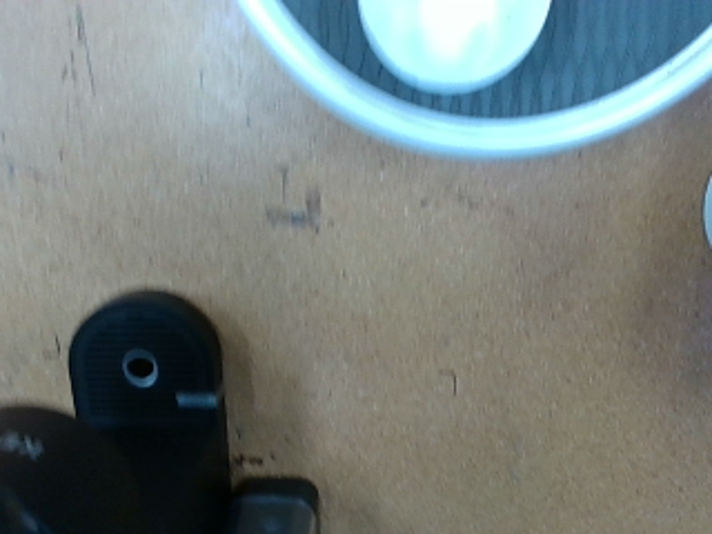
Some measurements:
Query: Between pixel (61,503) and pixel (263,363), how much farther out is the latter?
[A] 0.373 m
[B] 0.549 m
[C] 0.254 m
Result: [C]
Query: what depth is pixel (250,47) at
[A] 0.284 m
[B] 0.925 m
[C] 0.512 m
[D] 0.157 m
Result: [C]
Query: If I'm looking through this camera, how far away is pixel (232,228)?
[A] 0.552 m
[B] 0.344 m
Result: [A]
Query: How far from the camera would you say pixel (188,52) is?
[A] 0.515 m
[B] 0.980 m
Result: [A]
Query: Tell me the distance between the camera and pixel (490,370).
[A] 1.134 m
[B] 1.588 m
[C] 0.810 m
[D] 0.578 m
Result: [D]
Query: Any idea how far pixel (61,503) is from pixel (250,47)?
[A] 1.655 m
[B] 0.974 m
[C] 0.337 m
[D] 0.573 m
Result: [C]
Query: Camera-to-pixel (87,119) range?
[A] 0.532 m
[B] 2.744 m
[C] 1.588 m
[D] 0.919 m
Result: [A]
